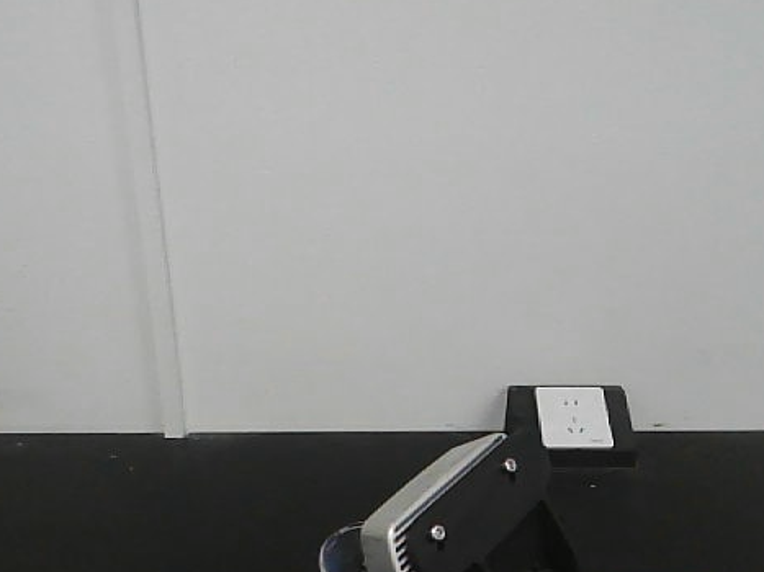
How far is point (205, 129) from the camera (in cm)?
90.4
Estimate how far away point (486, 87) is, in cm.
89.0
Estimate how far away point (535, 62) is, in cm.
88.3
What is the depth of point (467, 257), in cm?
96.8
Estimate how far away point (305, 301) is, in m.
0.992
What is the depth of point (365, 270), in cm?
97.9
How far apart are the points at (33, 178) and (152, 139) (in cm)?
15.5
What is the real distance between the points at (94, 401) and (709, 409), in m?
0.810
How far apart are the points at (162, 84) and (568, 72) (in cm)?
44.7
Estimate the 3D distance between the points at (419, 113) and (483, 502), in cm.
69.7
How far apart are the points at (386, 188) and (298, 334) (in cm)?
21.1
